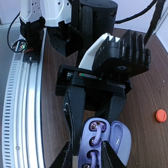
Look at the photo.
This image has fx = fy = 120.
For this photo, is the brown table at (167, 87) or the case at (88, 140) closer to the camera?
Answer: case
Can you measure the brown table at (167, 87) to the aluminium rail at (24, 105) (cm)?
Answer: 58.9
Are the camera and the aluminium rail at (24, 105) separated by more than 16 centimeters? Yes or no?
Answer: Yes.
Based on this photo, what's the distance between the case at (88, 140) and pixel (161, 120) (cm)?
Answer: 38.4
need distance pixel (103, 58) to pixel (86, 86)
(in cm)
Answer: 5.8
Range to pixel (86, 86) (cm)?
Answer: 13.5
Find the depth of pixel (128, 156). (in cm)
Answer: 9.0
